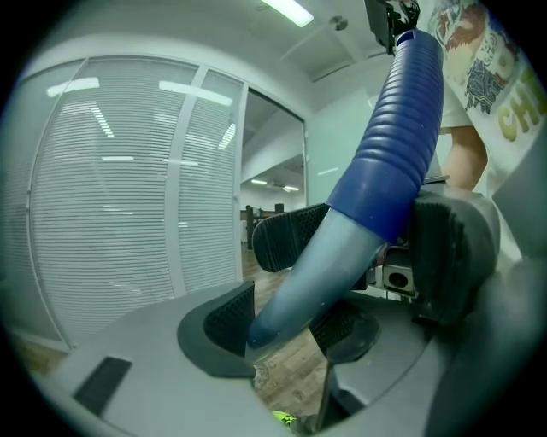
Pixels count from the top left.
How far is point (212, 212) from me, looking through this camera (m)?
0.868m from the camera.
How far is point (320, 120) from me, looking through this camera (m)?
1.343m from the camera.
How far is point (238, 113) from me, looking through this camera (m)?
0.941m from the camera.
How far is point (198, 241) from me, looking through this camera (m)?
0.806m from the camera.
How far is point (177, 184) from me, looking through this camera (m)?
0.708m from the camera.
